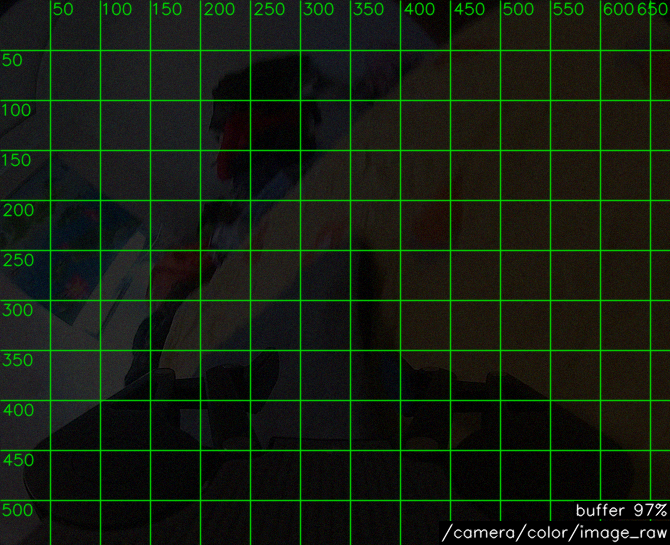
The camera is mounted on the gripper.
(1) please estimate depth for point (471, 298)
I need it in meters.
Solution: Looks like 0.2 meters.
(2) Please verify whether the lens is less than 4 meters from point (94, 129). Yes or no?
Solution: Yes
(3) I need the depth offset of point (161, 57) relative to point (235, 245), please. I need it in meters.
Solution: Looks like 0.8 meters.
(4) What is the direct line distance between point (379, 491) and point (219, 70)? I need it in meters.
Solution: 2.7 meters
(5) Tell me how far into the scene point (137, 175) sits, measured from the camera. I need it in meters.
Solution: Around 2.7 meters.
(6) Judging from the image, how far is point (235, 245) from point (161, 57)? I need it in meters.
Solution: 2.2 meters
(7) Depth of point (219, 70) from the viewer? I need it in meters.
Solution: I'd estimate 1.9 meters.
